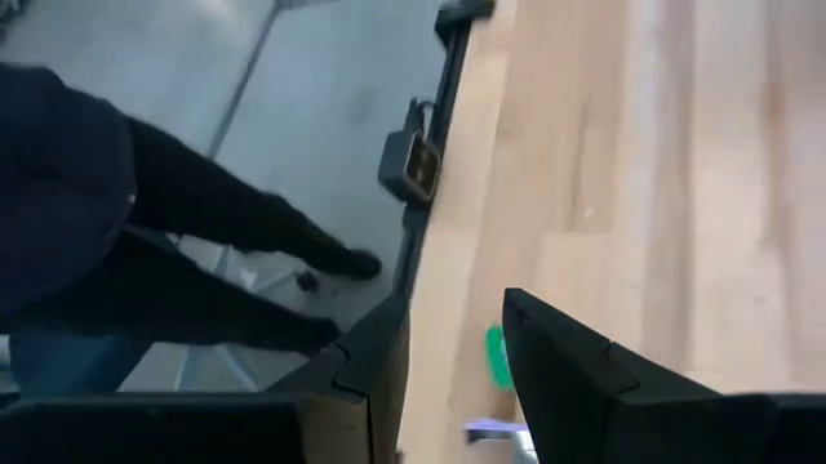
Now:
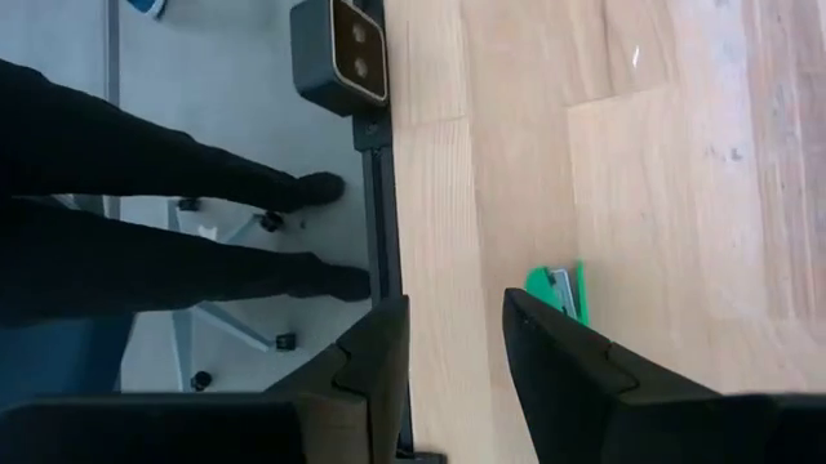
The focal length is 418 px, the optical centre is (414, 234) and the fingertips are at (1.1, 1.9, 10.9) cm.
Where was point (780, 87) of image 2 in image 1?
[666, 252]
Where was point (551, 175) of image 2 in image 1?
[522, 274]
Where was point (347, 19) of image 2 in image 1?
[420, 146]
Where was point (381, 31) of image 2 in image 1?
[439, 158]
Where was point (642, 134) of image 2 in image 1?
[584, 260]
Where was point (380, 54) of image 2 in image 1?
[434, 171]
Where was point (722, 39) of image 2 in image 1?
[640, 215]
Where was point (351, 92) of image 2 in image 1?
[409, 189]
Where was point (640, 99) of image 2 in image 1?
[587, 239]
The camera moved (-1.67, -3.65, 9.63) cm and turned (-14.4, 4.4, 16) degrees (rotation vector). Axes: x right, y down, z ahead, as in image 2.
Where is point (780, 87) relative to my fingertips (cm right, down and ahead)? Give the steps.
In image 1: (666, 252)
Lens distortion: small
Without the rotation = (666, 252) rotated by (14.4, -4.4, -16) degrees = (614, 82)
Parallax in x = 614 - 780 = -166 px
Pixels from centre = 614 - 414 = 200 px
Depth = (focal length * move right - pixels from centre * move ahead) / parallax = (418 * (-1.67) - 200 * 9.63) / (-166) = (-698.06 - 1926) / (-166) = -2624.06 / (-166) = 15.8 cm
Right of the camera ≈ 14.0 cm
Down from the camera ≈ -5.7 cm
Offset = (right, down, depth) - fingertips = (14.0, -5.7, 15.8) - (1.1, 1.9, 10.9) = (12.9, -7.6, 4.9) cm
Would closing now pinch that exact spot? no
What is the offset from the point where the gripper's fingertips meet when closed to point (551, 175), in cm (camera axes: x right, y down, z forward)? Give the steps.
In image 1: (522, 274)
Lens distortion: small
Without the rotation = (522, 274) rotated by (14.4, -4.4, -16) degrees = (482, 143)
Parallax in x = 482 - 551 = -69 px
Pixels from centre = 482 - 414 = 68 px
Depth = (focal length * move right - pixels from centre * move ahead) / parallax = (418 * (-1.67) - 68 * 9.63) / (-69) = (-698.06 - 654.84) / (-69) = -1352.9 / (-69) = 19.6 cm
Right of the camera = (x - centre x) * depth / focal length = (551 - 414) * 19.6 / 418 = 6.4 cm
Down from the camera = (y - centre y) * depth / focal length = (175 - 234) * 19.6 / 418 = -2.8 cm
Offset = (right, down, depth) - fingertips = (6.4, -2.8, 19.6) - (1.1, 1.9, 10.9) = (5.3, -4.7, 8.7) cm
Would closing now pinch that exact spot? no
